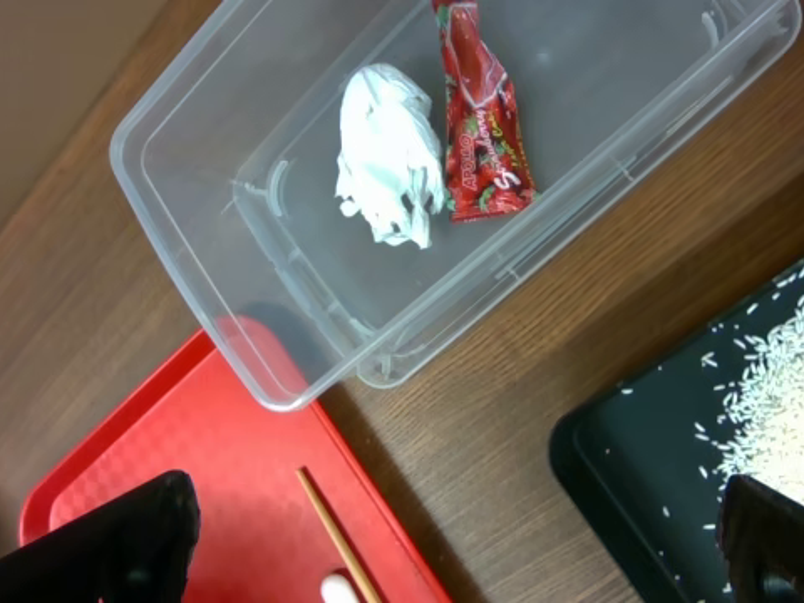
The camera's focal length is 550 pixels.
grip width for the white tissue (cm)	6.1
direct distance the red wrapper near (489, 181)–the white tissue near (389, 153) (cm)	6.2
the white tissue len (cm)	10.1
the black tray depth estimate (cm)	30.5
